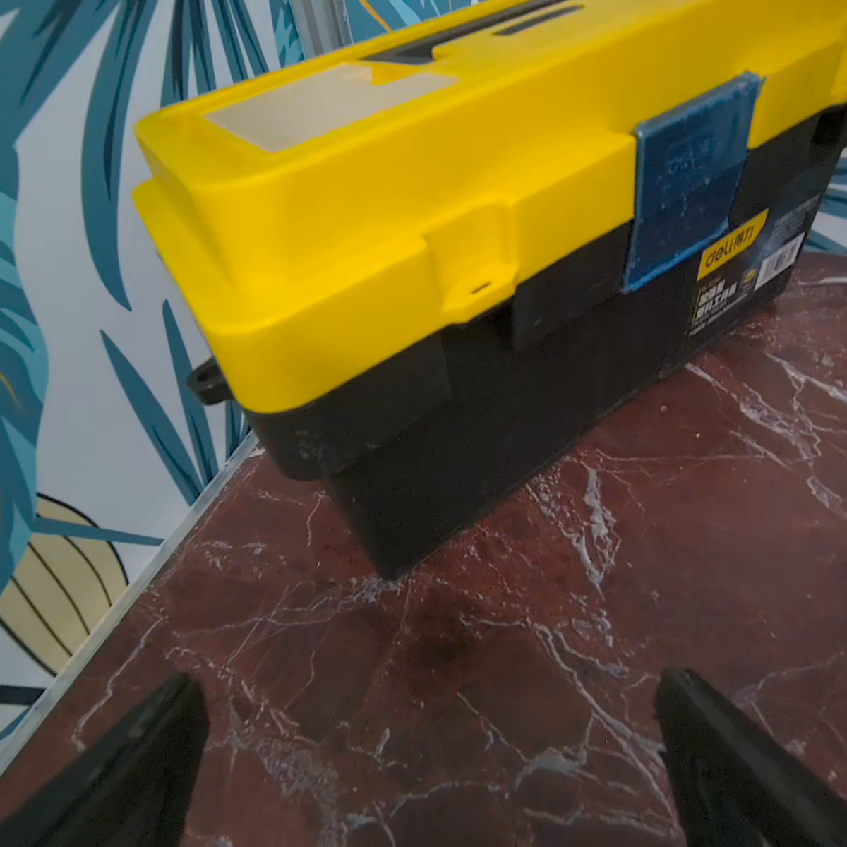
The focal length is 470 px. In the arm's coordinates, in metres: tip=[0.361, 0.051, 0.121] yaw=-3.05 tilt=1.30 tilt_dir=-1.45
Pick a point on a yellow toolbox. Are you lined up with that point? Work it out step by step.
Yellow toolbox: pixel (464, 221)
Where the gripper would land if lowered vertically: (468, 812)
Offset right in the image: about 0.018 m
Offset up in the image: about 0.104 m
Image right, in the arm's axes = (cos(yaw), sin(yaw)) = (cos(-3.05), sin(-3.05)) = (-0.996, -0.091)
Image up, in the arm's axes = (-sin(yaw), cos(yaw)) = (0.091, -0.996)
Move = offset right * image right + offset up * image up = 0.018 * (-0.996, -0.091) + 0.104 * (0.091, -0.996) = (-0.008, -0.105) m
New position = tip + move = (0.361, 0.051) + (-0.008, -0.105) = (0.353, -0.054) m
Distance to move = sqrt((-0.008)^2 + (-0.105)^2) = 0.105 m
Lined up (within 0.02 m)? 0.105 >= 0.02, so no
